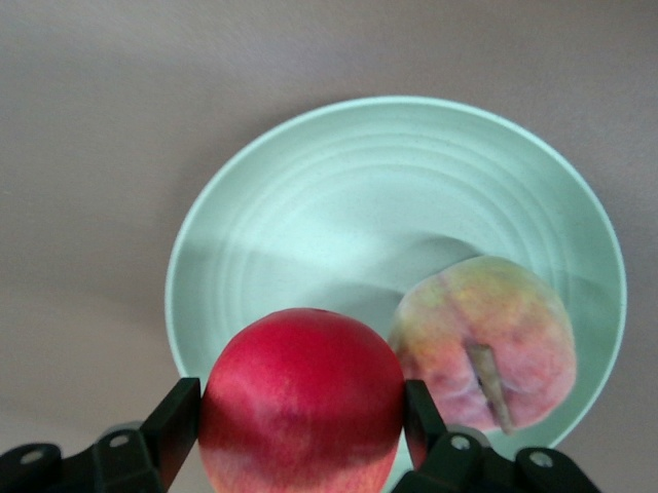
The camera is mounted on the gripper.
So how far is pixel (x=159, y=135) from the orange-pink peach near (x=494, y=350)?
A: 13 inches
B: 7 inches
B
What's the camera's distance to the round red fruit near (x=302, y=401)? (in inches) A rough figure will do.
5 inches
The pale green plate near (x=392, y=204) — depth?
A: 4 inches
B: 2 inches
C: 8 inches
C
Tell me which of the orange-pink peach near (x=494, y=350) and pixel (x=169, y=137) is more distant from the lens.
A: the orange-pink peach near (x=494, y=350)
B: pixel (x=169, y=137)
B
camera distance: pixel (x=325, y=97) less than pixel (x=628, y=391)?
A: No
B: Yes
B
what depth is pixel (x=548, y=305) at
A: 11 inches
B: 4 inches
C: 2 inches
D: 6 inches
D
